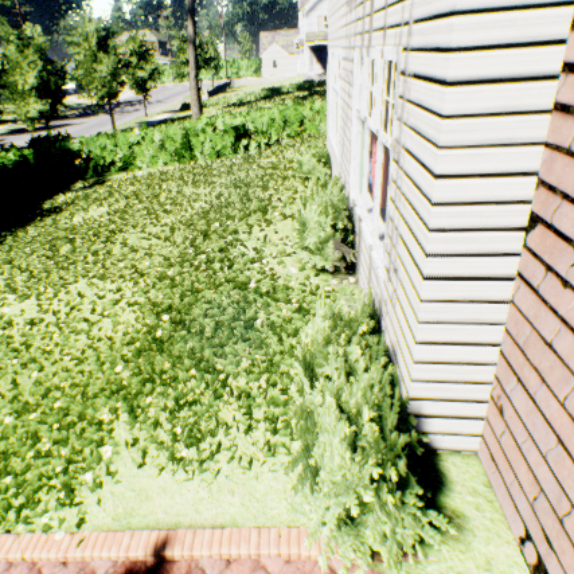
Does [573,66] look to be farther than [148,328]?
No

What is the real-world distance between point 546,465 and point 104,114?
43.3 m

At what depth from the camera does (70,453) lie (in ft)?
13.4

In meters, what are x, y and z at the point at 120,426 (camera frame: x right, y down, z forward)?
(-1.74, 1.43, 4.42)

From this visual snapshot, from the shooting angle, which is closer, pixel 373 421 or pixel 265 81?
pixel 373 421

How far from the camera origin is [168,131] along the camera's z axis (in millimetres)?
15105

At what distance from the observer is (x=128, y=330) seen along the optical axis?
576 cm

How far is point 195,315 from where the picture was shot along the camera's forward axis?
505cm

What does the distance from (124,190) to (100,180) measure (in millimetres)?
3043

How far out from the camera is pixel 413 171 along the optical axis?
3.02 meters

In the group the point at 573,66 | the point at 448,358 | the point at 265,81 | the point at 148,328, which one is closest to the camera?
the point at 573,66

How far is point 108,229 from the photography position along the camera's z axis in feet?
32.5

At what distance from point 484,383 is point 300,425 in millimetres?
1389

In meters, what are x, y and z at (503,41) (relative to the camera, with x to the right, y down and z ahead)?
(1.08, -1.25, 2.21)

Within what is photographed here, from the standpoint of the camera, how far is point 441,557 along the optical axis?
3.24 metres

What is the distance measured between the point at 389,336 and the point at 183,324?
7.75 ft

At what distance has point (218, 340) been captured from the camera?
4.70 metres

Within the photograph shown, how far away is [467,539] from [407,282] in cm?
179

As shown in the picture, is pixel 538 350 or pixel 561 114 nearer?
pixel 561 114

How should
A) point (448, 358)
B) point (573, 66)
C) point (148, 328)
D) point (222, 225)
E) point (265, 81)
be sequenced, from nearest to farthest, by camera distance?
point (573, 66), point (448, 358), point (148, 328), point (222, 225), point (265, 81)

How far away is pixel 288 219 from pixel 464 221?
18.1 ft

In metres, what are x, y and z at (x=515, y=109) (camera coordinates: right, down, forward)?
(1.20, -0.95, 2.37)

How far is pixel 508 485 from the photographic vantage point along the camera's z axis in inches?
123
